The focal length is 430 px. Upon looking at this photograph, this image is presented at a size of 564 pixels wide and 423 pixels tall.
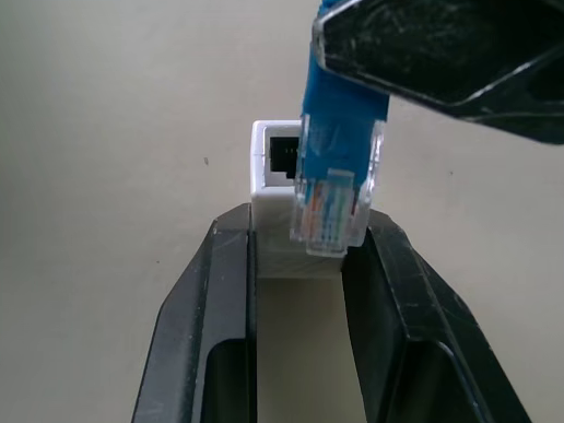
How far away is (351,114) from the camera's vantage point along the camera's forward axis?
0.06 meters

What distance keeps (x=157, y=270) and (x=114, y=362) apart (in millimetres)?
22

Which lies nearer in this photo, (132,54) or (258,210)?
(258,210)

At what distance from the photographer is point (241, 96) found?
11.8cm

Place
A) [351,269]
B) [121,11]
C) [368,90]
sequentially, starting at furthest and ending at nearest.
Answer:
[121,11]
[351,269]
[368,90]

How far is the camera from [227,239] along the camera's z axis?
0.260 ft

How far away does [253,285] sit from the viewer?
6.9 cm

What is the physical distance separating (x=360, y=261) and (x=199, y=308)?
0.03 m

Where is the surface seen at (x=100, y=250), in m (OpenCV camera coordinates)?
(-0.043, 0.009, 0.099)

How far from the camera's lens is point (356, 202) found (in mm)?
69

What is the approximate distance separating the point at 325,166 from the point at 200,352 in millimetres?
33

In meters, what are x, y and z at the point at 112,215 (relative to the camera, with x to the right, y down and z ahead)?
(-0.041, 0.001, 0.102)

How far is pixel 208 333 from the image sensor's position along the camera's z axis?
0.06m

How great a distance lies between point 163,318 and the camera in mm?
65

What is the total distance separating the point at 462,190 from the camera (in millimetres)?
114

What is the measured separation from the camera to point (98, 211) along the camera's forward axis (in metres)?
0.10

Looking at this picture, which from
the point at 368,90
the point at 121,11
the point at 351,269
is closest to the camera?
the point at 368,90

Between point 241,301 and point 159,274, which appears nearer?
point 241,301

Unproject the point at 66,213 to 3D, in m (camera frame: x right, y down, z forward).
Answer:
(-0.051, 0.001, 0.100)

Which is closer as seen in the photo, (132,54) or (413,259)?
(413,259)

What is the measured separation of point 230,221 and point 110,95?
5.3cm

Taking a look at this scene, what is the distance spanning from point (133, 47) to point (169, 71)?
1.2 cm

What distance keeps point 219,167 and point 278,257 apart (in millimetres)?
34
